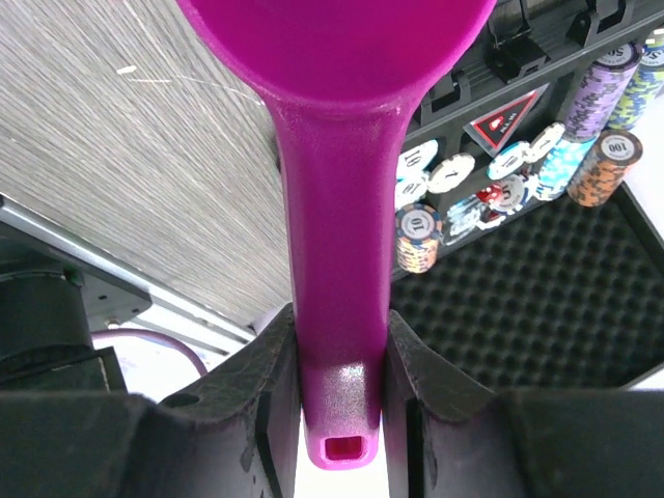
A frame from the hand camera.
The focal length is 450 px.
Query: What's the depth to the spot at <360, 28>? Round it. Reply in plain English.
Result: In this image, the depth of the spot at <360, 28> is roughly 0.07 meters.
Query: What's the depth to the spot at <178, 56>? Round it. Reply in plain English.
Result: In this image, the depth of the spot at <178, 56> is roughly 0.23 meters.
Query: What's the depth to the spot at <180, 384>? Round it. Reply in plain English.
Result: In this image, the depth of the spot at <180, 384> is roughly 0.58 meters.
